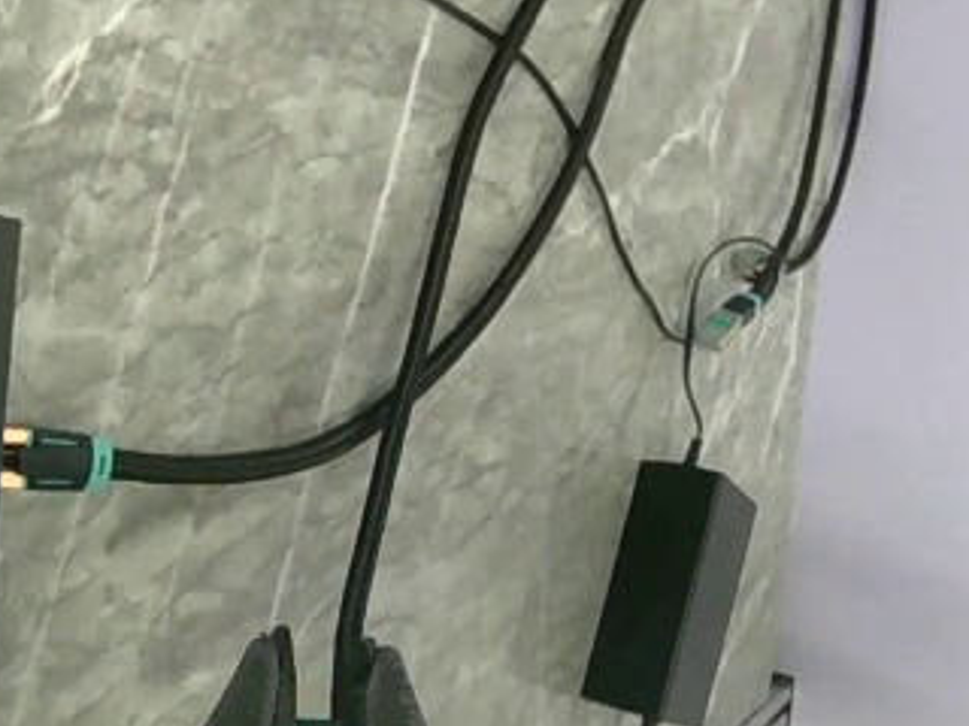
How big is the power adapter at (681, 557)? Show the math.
Physical size ~ 10.4 cm
Edges: (641, 716), (704, 469)
Size in the image = sqrt((704 - 641)**2 + (716 - 469)**2) = 255 px
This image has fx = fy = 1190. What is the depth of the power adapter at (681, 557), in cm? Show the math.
Distance from the camera = focal length * physical size / size in the image = 1190 * 10.4 / 255 = 48.5 cm
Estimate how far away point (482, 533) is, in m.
0.41
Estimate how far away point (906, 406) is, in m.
0.68
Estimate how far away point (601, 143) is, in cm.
42.8
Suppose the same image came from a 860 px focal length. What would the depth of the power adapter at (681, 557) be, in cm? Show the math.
Distance from the camera = focal length * physical size / size in the image = 860 * 10.4 / 255 = 35.1 cm
